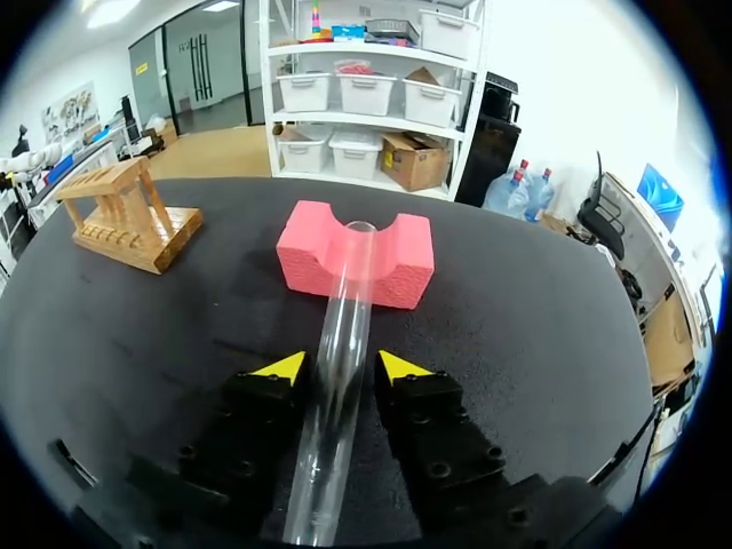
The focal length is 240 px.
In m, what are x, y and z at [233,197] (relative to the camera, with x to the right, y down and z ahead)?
(-0.117, -0.070, 0.217)

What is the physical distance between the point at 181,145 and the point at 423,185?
10.958 ft

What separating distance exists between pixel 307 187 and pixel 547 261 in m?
0.26

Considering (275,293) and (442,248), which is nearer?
(275,293)

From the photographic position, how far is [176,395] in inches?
3.69

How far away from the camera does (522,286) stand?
15.9cm

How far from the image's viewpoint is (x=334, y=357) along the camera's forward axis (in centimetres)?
9.9

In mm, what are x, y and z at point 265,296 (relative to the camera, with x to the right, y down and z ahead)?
(-52, 19, 143)

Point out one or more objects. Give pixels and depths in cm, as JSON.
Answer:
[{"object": "test tube", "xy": [344, 296], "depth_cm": 11.2}]

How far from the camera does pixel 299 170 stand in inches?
57.17

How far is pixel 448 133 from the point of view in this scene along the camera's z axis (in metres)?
1.07

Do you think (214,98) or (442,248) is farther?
(214,98)

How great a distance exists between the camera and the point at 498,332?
132 mm

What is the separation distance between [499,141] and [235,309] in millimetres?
1627

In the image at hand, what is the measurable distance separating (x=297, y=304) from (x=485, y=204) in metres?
1.50

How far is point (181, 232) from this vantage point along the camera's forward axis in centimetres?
16.2

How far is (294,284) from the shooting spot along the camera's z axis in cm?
14.2

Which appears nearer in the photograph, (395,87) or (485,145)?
(395,87)
